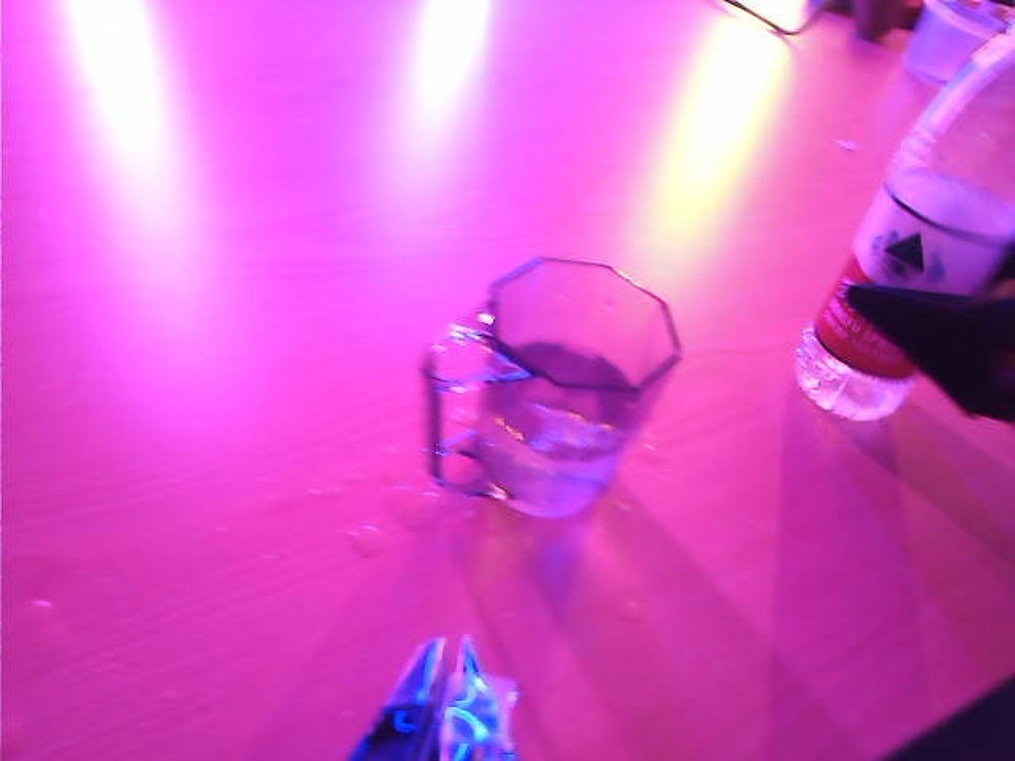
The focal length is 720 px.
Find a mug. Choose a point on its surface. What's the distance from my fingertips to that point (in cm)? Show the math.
Where the fingertips would meet: at (450, 670), depth ≈ 9.5 cm
Mug: at (568, 352), depth ≈ 34.1 cm
Forward = object depth - fingertip depth = 34.1 - 9.5 = 24.6 cm
Right of the fingertips ≈ 3.2 cm
Down from the fingertips ≈ -5.2 cm
Distance = √(forward² + right² + down²) = √(24.6² + 3.2² + (-5.2)²) = 25.3 cm
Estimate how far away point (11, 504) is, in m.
0.31
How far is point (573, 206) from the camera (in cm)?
54.7
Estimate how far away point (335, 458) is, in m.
0.35
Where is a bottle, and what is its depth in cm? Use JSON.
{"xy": [936, 230], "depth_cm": 35.7}
